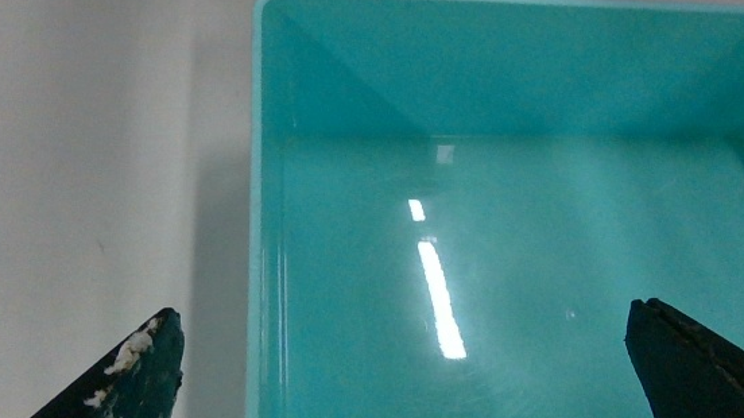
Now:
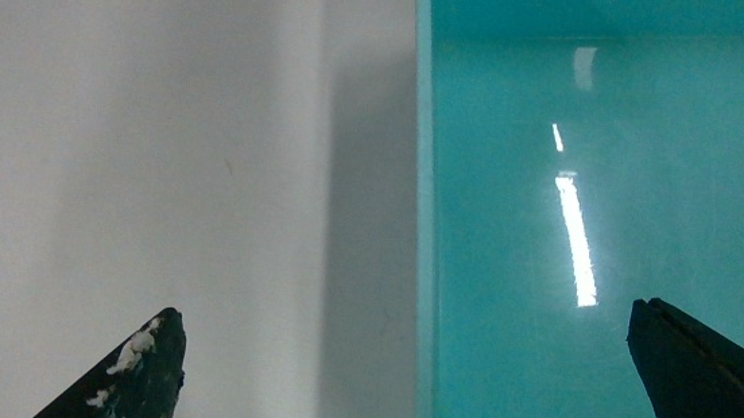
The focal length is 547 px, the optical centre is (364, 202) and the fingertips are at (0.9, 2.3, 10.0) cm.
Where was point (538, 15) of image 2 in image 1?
[364, 120]
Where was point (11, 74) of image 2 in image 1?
out of view
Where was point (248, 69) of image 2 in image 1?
[118, 159]
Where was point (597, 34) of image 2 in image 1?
[410, 133]
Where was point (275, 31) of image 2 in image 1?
[144, 126]
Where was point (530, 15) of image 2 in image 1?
[357, 120]
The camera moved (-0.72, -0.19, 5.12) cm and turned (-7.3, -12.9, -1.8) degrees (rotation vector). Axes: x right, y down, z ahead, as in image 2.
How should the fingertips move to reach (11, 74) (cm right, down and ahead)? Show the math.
Same point in image 1: out of view, so can't triangulate
Depth: about 27.1 cm
Right of the camera: about -17.7 cm
Down from the camera: about -6.4 cm
From the fingertips = (right, down, depth) - fingertips = (-17.7, -6.4, 27.1) - (0.9, 2.3, 10.0) = (-18.6, -8.7, 17.1) cm
Between the fingers? no
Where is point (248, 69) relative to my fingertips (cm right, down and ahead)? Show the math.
Same point in image 1: (118, 159)
Lens distortion: small
Corrected for the turn = (118, 159) rotated by (7.3, 12.9, 1.8) degrees = (254, 88)
Parallax in y = 88 - 69 = 19 px
Pixels from centre = 88 - 202 = -114 px
Depth = (focal length * move down - pixels from centre * move ahead) / parallax = (547 * (-0.19) - (-114) * 5.12) / 19 = (-103.93 - (-583.68)) / 19 = 479.75 / 19 = 25.2 cm
Right of the camera = (x - centre x) * depth / focal length = (248 - 364) * 25.2 / 547 = -5.3 cm
Down from the camera = (y - centre y) * depth / focal length = (69 - 202) * 25.2 / 547 = -6.1 cm
From the fingertips = (right, down, depth) - fingertips = (-5.3, -6.1, 25.2) - (0.9, 2.3, 10.0) = (-6.2, -8.4, 15.2) cm
Between the fingers? no
